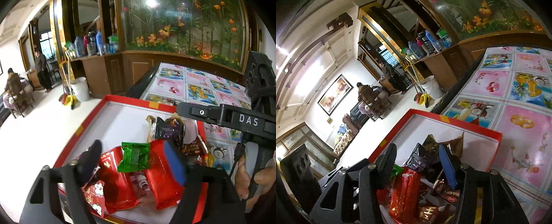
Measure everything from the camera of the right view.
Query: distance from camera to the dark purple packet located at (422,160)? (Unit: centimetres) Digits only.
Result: 14.1
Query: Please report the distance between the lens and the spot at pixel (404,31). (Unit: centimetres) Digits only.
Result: 152.1
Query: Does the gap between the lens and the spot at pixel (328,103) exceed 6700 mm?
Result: No.
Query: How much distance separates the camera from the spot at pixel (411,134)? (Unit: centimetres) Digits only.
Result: 27.4
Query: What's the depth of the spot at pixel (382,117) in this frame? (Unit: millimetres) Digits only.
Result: 3008
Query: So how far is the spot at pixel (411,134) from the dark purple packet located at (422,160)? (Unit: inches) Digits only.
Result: 5.4
